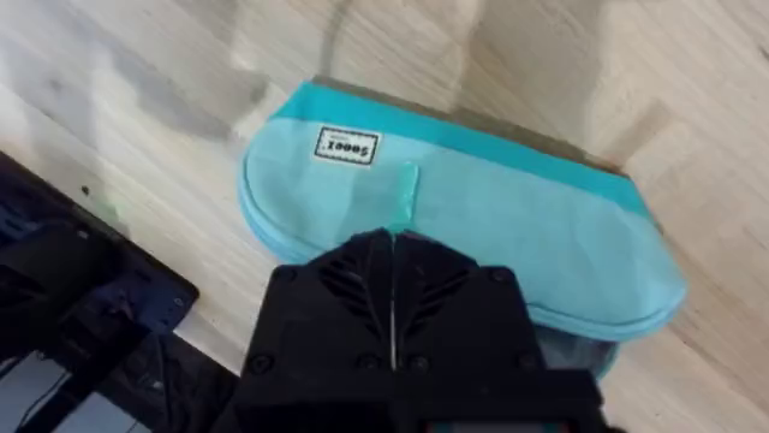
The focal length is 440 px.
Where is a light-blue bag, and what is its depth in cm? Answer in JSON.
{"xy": [358, 166], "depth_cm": 22.6}
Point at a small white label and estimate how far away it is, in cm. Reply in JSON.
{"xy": [345, 144], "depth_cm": 23.1}
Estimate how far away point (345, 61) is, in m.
0.26
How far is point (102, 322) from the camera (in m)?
1.79
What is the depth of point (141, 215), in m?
0.35
